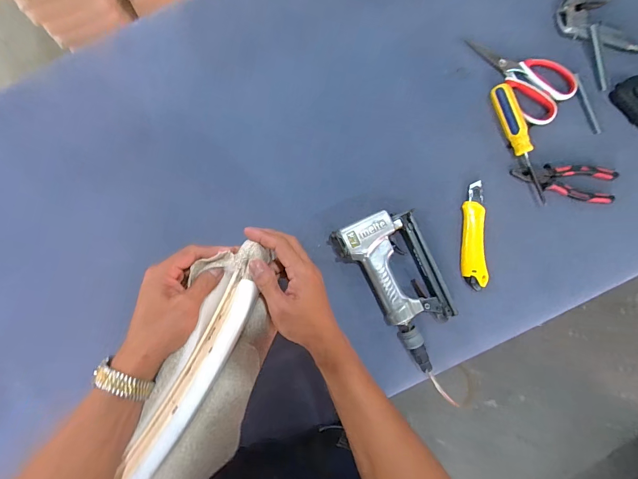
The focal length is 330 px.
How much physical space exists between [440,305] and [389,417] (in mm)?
223

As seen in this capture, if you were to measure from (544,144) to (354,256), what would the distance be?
0.36m

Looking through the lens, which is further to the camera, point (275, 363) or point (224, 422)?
point (275, 363)

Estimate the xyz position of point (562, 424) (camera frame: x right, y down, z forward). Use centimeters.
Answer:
(88.5, 67.2, 120.1)

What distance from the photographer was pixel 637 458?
105.9 centimetres

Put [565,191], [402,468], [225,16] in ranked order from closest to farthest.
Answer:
[402,468], [565,191], [225,16]

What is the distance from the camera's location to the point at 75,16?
35.58 inches

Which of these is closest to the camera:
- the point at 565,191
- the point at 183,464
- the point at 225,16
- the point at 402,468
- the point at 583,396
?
the point at 402,468

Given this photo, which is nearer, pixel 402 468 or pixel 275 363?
pixel 402 468

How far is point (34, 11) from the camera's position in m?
0.84

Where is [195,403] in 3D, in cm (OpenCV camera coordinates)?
(-12.2, 16.2, 32.7)

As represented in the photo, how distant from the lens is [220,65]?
58.4 centimetres

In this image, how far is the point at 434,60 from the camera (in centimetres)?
54.6

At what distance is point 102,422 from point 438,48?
66.8 cm

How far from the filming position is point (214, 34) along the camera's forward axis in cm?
57.4

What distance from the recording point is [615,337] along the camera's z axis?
1191 millimetres

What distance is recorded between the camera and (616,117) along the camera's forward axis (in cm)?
52.1

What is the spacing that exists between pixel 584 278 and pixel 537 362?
948 mm

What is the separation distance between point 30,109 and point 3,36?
1413mm

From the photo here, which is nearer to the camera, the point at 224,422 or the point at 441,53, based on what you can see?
the point at 224,422

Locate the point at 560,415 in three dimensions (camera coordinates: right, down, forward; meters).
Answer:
(0.881, 0.644, 1.209)

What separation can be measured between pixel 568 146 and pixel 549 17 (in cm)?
21.9

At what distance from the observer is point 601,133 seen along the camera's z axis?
517 millimetres
